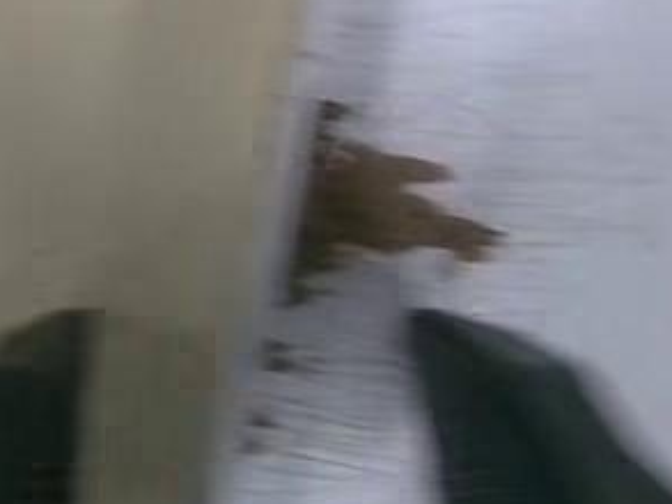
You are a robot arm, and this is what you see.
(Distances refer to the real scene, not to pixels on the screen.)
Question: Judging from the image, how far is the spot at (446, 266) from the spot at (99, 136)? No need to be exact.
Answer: ~0.05 m

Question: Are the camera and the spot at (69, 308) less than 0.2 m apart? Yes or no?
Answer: yes

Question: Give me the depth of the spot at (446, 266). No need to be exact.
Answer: ~0.12 m

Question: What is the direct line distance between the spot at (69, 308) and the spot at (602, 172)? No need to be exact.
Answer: ~0.07 m

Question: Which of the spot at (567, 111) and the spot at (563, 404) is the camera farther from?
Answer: the spot at (567, 111)

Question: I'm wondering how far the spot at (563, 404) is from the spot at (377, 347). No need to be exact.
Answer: ~0.04 m

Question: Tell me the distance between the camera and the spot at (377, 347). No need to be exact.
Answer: ~0.12 m

